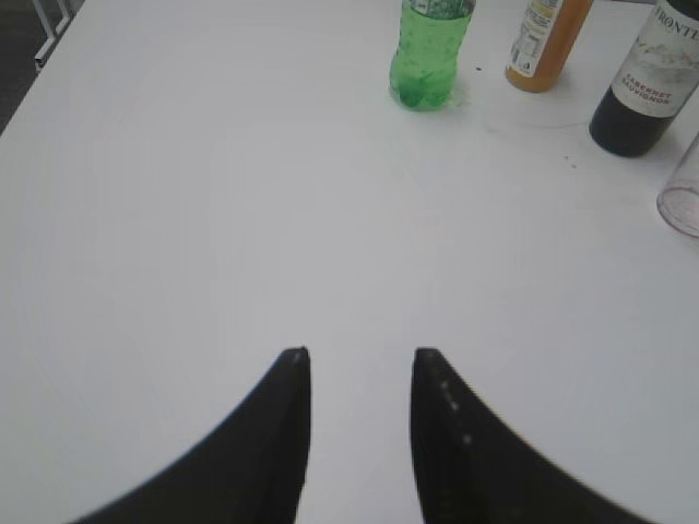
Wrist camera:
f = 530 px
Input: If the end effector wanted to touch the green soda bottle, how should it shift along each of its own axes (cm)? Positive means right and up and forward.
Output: 5.7, 8.8, 34.2
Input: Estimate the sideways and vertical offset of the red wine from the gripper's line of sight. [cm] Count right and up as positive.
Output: 21.4, 4.8
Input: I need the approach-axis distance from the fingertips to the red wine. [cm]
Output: 30.5
